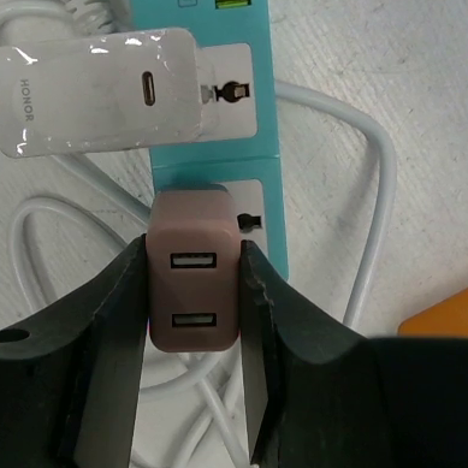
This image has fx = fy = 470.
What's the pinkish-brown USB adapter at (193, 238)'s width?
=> 21 millimetres
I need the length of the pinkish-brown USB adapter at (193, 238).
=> 48 millimetres
